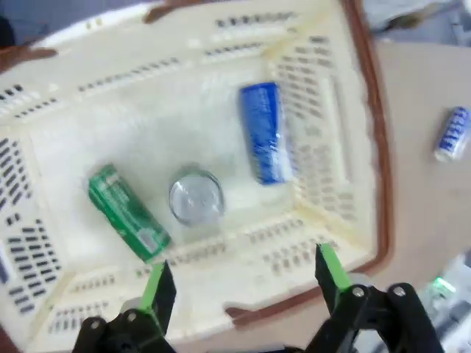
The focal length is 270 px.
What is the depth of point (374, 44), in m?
0.394
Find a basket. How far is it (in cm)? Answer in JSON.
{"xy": [136, 95], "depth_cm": 33.0}
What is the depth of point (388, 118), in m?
0.424
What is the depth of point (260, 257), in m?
0.292
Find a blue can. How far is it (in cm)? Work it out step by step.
Location: (262, 112)
Endpoints: (256, 85), (278, 183)
Apparent span = sqrt((278 - 256)^2 + (183 - 85)^2) = 100 px
True span: about 12.7 cm
Depth = focal length * true span / apparent span = 270 * 12.7 / 100 = 34.3 cm
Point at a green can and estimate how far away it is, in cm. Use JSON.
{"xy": [110, 193], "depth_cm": 30.2}
